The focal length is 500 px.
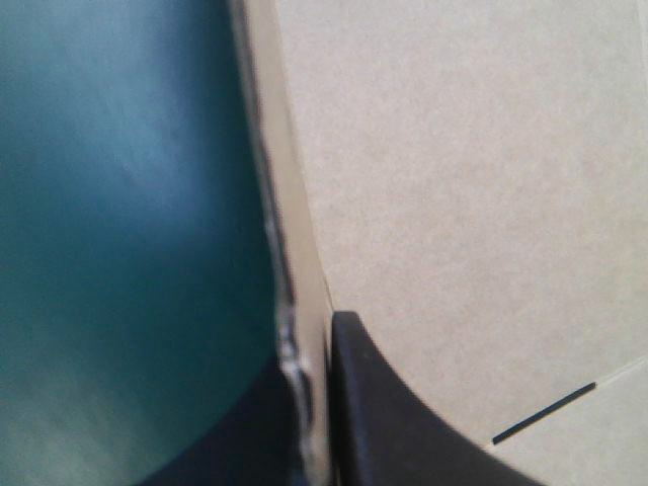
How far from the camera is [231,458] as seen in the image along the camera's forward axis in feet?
0.210

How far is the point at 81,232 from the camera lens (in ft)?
0.604

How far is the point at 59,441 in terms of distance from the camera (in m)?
0.185

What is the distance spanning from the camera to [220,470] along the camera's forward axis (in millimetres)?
61

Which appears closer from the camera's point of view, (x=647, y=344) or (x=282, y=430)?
(x=282, y=430)

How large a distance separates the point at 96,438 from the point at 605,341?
0.223m

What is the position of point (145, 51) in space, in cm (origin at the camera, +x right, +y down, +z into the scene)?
(-6.5, -6.2, 18.8)

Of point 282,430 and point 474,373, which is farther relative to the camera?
point 474,373

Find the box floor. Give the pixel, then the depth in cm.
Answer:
(455, 203), 22.1 cm

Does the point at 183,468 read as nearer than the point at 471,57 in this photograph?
Yes

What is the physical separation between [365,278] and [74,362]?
11.5 cm

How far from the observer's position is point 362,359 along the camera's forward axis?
9.2 cm

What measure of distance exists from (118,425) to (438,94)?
186 mm

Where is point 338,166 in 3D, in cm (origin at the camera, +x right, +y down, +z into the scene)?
(0.8, -2.2, 20.9)

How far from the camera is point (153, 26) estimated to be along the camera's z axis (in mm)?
189

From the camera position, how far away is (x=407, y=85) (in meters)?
0.217

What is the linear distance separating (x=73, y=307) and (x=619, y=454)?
247mm

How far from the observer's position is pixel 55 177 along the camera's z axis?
0.598ft
